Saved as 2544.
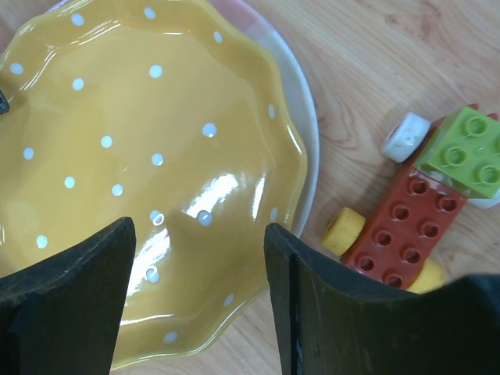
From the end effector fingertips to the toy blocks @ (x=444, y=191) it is 5.0 in.
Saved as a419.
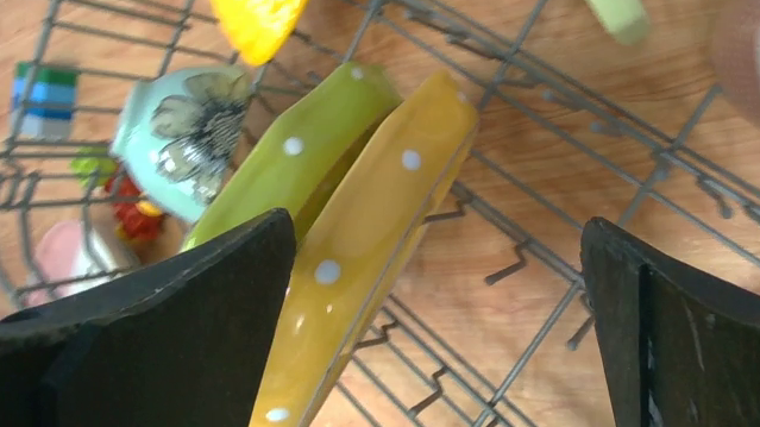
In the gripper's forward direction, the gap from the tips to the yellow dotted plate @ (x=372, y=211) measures 0.6 in.
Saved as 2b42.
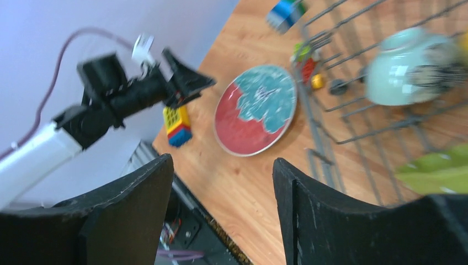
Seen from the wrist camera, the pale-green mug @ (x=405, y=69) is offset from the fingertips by 8.5 in right.
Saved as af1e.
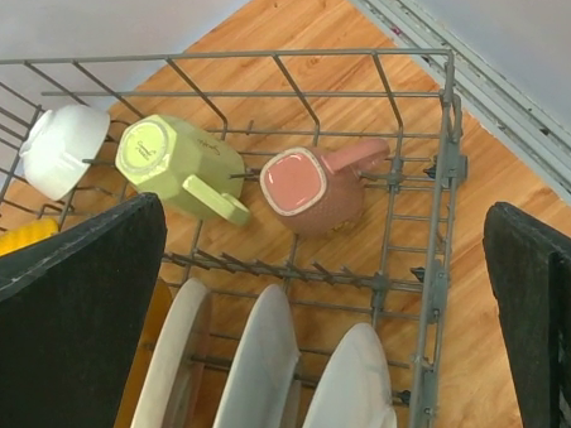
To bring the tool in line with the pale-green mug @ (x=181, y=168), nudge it left.
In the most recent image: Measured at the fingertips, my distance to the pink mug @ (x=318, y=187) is 10.5 in.
